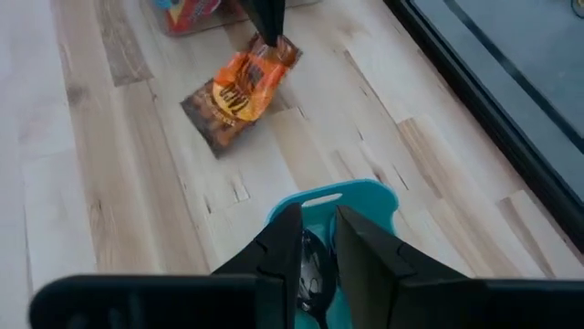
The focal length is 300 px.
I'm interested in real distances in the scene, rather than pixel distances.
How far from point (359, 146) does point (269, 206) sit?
11.3 cm

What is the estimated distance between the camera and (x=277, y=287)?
0.170 ft

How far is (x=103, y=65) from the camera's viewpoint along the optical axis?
31.3 cm

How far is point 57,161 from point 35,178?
0.022 meters

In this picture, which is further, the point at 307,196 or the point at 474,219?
the point at 474,219

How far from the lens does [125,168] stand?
0.880ft

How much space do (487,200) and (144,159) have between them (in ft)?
1.105

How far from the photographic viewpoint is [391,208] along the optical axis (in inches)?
8.90

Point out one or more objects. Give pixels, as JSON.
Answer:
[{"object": "teal tray", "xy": [351, 206]}]

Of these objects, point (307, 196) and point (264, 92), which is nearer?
point (307, 196)

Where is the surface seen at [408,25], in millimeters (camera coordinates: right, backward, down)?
(153, -387, -185)

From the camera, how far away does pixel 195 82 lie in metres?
0.317

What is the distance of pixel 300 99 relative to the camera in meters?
0.324

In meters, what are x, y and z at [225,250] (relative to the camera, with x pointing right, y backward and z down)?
(-0.055, -0.248, 0.071)

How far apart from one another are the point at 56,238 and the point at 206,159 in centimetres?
13.4

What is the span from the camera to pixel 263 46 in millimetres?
265

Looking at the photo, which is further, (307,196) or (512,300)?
(307,196)

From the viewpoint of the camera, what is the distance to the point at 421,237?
0.893ft
